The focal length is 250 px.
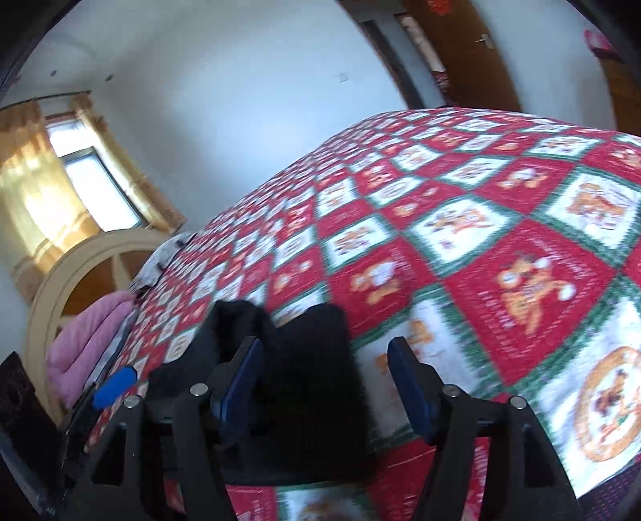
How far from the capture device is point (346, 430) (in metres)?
0.132

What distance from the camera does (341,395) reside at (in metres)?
0.151

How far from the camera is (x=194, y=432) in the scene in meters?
0.052

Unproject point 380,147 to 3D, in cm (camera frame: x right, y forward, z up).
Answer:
(16.2, 61.4, 36.3)

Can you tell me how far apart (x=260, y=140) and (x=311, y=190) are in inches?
73.89

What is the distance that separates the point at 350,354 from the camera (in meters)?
0.172

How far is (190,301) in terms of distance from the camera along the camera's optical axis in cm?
52.9

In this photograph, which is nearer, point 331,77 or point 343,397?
point 343,397

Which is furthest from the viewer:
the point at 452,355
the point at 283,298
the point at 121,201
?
the point at 121,201

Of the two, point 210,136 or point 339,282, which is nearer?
point 339,282

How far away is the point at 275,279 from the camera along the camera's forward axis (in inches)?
14.25

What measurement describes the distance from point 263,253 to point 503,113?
73.1 centimetres

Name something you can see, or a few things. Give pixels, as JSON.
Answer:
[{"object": "wooden headboard", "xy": [80, 265]}]

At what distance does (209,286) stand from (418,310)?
506 millimetres

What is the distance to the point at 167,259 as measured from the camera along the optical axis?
1.225 metres

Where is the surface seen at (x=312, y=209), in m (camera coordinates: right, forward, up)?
(-0.023, 0.508, 0.140)

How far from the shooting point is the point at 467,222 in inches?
7.55

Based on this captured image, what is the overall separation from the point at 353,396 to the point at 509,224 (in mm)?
179
